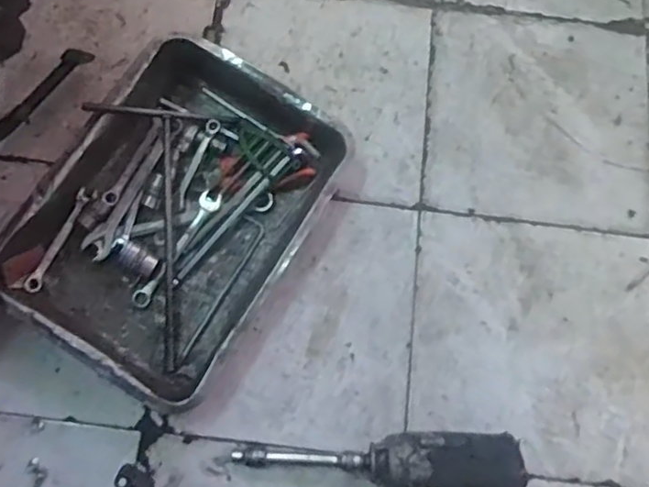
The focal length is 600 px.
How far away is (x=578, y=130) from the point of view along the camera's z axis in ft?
2.684

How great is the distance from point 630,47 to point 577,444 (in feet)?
1.770

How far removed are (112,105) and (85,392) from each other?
1.110 feet

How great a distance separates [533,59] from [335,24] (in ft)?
0.909

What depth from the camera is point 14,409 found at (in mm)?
685

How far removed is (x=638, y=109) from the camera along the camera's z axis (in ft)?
2.737

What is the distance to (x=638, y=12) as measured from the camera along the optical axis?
86.9 centimetres

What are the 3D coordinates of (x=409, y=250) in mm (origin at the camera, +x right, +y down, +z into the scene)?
(105, 8, 766)

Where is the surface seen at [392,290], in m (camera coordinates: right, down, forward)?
(0.083, 0.056, 0.753)

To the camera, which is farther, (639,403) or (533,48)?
(533,48)

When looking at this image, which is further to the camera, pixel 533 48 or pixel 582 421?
pixel 533 48

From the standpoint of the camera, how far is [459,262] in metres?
0.765

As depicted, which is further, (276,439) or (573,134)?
(573,134)

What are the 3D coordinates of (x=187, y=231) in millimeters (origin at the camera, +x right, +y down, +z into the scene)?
(-169, -15, 731)

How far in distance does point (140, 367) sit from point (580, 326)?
0.533 m

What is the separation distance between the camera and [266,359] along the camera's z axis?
72.1cm

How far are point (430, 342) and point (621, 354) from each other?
0.774ft

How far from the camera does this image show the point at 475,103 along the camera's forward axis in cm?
81.6

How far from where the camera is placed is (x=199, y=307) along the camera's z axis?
0.722 meters

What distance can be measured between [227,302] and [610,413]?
47.3 cm

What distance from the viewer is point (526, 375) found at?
2.446 feet
